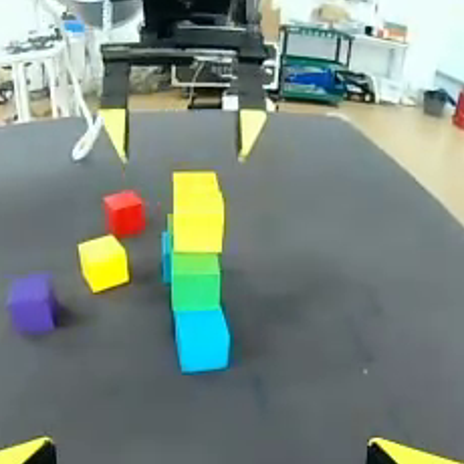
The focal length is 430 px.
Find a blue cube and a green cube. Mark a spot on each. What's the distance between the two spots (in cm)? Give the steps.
Blue cube: pixel (202, 335), depth ≈ 26.1 cm
Green cube: pixel (194, 271), depth ≈ 26.0 cm
Gap in the image plane ≈ 4.0 cm
Depth gap = 26.1 - 26.0 = 0.1 cm
Total distance = sqrt(gap in the image plane^2 + depth gap^2) = sqrt(4.0^2 + 0.1^2) = 4.0 cm
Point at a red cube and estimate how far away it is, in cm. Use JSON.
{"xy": [126, 210], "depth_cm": 38.0}
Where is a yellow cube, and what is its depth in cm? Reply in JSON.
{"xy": [103, 259], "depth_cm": 31.6}
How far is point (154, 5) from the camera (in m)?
0.26
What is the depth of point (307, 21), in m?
4.01
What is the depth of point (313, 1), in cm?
388.6
